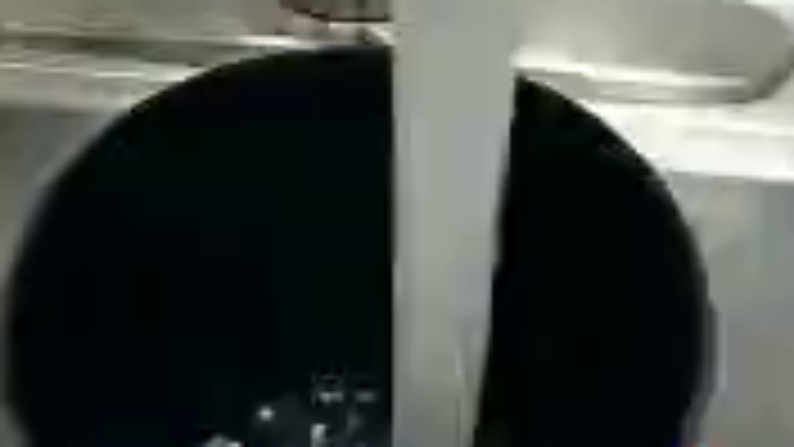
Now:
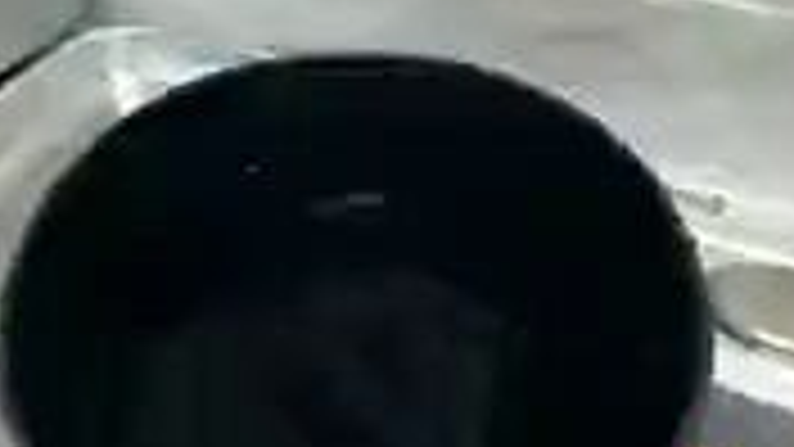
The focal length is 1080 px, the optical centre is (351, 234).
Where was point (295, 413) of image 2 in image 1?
moved
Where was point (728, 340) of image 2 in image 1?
out of view
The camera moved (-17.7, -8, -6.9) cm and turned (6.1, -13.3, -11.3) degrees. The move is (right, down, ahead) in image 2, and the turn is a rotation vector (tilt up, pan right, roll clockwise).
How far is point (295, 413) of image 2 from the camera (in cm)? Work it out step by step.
In image 1: it moved, so can't triangulate
Depth ≈ 17.1 cm
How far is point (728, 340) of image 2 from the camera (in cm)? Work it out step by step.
In image 1: out of view, so can't triangulate
Depth ≈ 42.8 cm
